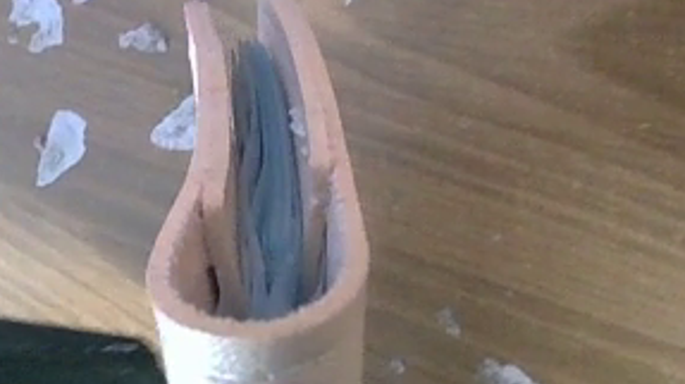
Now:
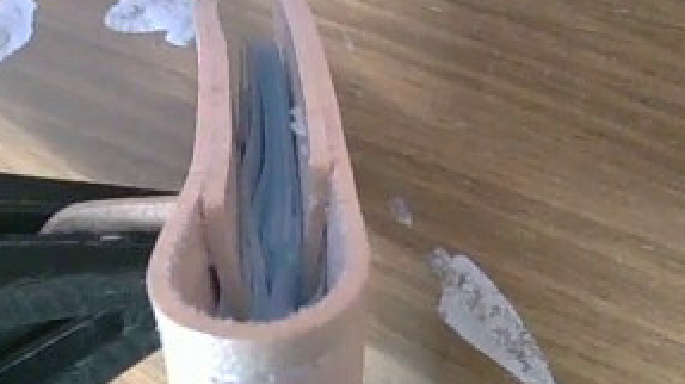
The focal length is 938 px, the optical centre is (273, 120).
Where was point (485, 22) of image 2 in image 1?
[511, 138]
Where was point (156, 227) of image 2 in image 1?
hidden
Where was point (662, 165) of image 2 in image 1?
out of view
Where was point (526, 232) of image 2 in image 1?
[572, 343]
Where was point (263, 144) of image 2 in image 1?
moved
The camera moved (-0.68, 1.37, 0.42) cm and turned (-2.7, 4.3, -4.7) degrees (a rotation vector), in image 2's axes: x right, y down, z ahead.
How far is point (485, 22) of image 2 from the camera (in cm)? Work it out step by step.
In image 1: (511, 138)
Lens distortion: small
Corrected for the turn = (511, 138) rotated by (2.7, -4.3, 4.7) degrees = (437, 110)
Disparity in y = 110 - 22 = 88 px
Pixels from centre = 110 - 120 = -10 px
Depth = (focal length * move down - pixels from centre * move ahead) / disparity = (938 * 1.37 - (-10) * 0.42) / 88 = (1285.06 - (-4.2)) / 88 = 1289.26 / 88 = 14.7 cm
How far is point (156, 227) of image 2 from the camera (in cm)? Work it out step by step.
In image 1: hidden, so can't triangulate
Depth by eye ≈ 15.0 cm
